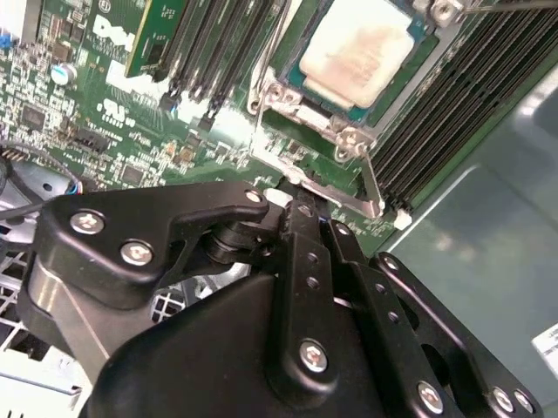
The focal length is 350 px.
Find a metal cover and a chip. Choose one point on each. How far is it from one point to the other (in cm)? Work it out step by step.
Metal cover: pixel (292, 95), depth ~ 17.5 cm
Chip: pixel (357, 48), depth ~ 15.9 cm
Offset in the image plane ~ 3.4 cm
Depth offset = 17.5 - 15.9 = 1.6 cm
Straight-line distance = sqrt(offset in the image plane**2 + depth offset**2) = sqrt(3.4**2 + 1.6**2) = 3.8 cm
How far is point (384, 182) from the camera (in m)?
0.20
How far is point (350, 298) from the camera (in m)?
0.10
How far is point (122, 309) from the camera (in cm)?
6.7
